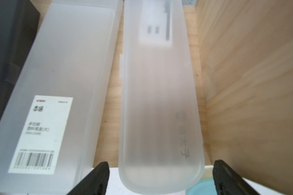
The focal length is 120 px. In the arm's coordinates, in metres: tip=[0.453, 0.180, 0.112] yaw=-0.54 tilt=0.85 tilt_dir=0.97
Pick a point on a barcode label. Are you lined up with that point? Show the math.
Barcode label: at (40, 136)
Where the gripper would land if lowered straight down: (160, 166)
Error right in the image ≈ -0.095 m
Error up in the image ≈ 0.020 m
Image right, in the arm's axes = (cos(yaw), sin(yaw)) = (cos(-0.54), sin(-0.54)) = (0.858, -0.514)
Image up, in the arm's axes = (-sin(yaw), cos(yaw)) = (0.514, 0.858)
Move = error right · image right + error up · image up = -0.095 · (0.858, -0.514) + 0.020 · (0.514, 0.858) = (-0.071, 0.066) m
Target = tip + move = (0.453, 0.180) + (-0.071, 0.066) = (0.382, 0.246) m
Distance to move = √((-0.071)² + 0.066²) = 0.097 m
Lined up (within 0.02 m)? 0.097 ≥ 0.02, so no
